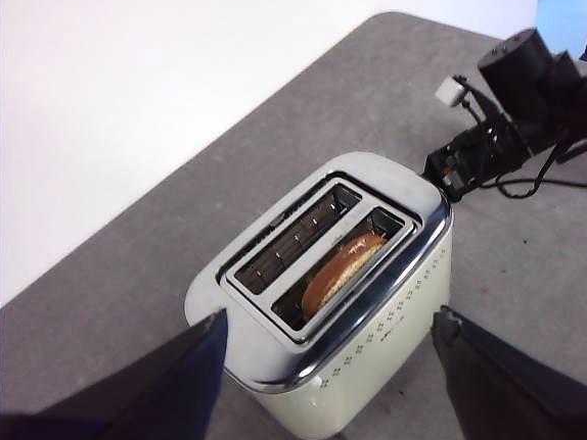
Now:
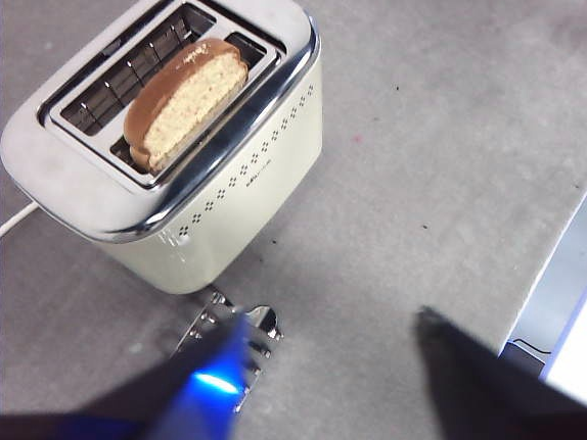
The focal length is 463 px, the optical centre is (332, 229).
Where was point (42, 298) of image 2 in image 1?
hidden
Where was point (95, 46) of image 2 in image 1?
[265, 219]
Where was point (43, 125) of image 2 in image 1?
[219, 284]
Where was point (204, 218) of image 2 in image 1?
[342, 372]
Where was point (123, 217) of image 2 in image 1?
[276, 370]
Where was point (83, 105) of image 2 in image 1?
[252, 267]
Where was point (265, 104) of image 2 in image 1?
[402, 269]
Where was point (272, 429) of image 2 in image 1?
out of view
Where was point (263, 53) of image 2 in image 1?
[401, 224]
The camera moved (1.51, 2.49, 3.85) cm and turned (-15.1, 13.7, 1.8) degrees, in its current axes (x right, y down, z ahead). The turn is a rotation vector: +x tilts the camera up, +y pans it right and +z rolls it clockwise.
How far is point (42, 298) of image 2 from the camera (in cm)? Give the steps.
Same point in image 1: hidden, so can't triangulate
Estimated depth ≈ 47.9 cm
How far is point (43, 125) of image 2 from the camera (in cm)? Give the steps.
Same point in image 1: (219, 284)
Lens distortion: small
Without the rotation = (219, 284) rotated by (15.1, -13.7, -1.8) degrees = (91, 166)
Shift in x = 91 - 43 = 48 px
Pixels from centre = 91 - 332 = -241 px
Depth = (focal length × move right - pixels from centre × move ahead) / shift = (463 × 1.51 - (-241) × 3.85) / 48 = (699.13 - (-927.85)) / 48 = 1626.98 / 48 = 33.9 cm
